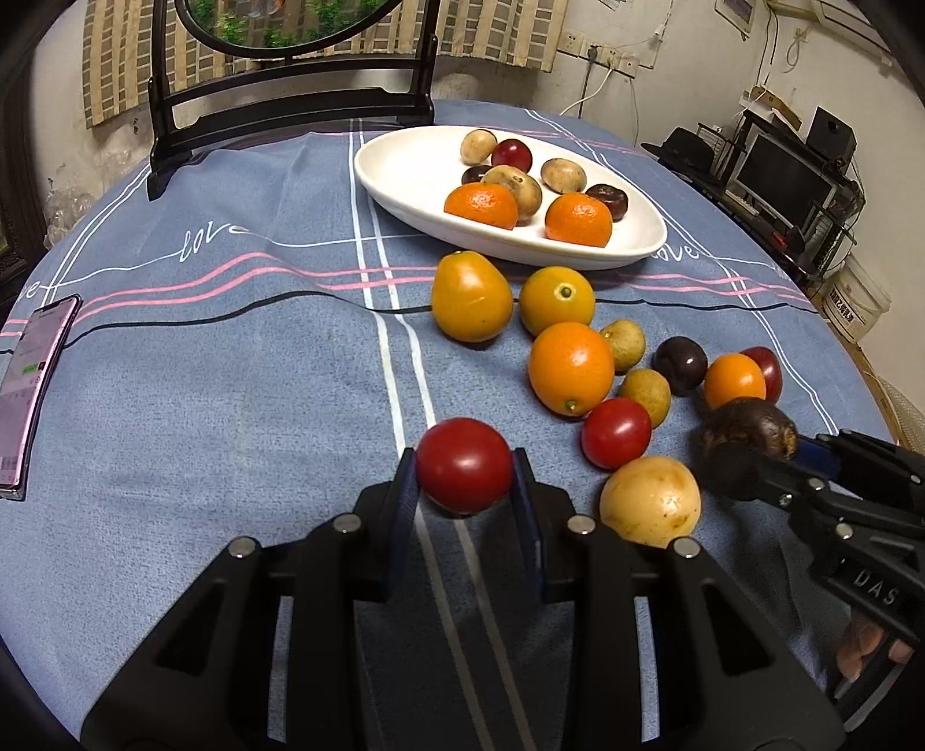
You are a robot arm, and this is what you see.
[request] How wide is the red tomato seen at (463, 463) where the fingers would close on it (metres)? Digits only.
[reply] 0.03
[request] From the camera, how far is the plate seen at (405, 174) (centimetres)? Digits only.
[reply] 27
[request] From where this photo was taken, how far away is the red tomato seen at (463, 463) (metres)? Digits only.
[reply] 0.10
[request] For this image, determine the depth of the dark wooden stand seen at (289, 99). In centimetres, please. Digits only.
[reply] 30
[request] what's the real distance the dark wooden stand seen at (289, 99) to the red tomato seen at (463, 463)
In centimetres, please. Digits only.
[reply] 46
